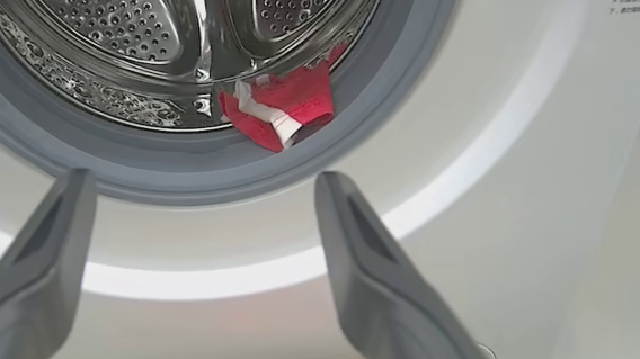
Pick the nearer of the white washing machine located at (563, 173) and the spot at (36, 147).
the spot at (36, 147)
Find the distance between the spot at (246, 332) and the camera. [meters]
~0.409 meters
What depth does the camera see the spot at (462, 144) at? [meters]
~0.346 meters
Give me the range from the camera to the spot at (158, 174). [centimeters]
~33.3 centimeters
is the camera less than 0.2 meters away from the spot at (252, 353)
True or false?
false
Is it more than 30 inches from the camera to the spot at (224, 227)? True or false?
false
